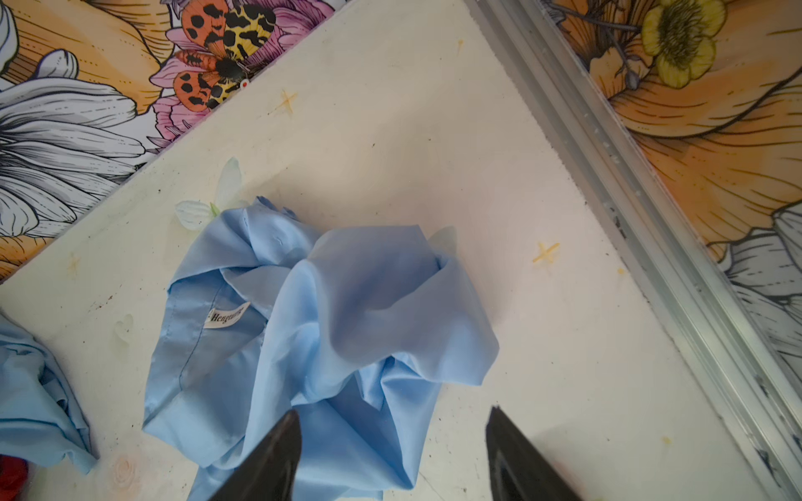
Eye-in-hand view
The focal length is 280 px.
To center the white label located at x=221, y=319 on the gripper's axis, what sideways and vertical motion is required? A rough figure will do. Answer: 13 cm to the left, 4 cm down.
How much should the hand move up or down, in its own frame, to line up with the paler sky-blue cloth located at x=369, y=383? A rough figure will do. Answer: 8 cm down.
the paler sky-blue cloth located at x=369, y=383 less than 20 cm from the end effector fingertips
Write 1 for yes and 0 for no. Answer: 1
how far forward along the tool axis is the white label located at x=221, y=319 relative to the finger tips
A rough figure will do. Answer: 11 cm.
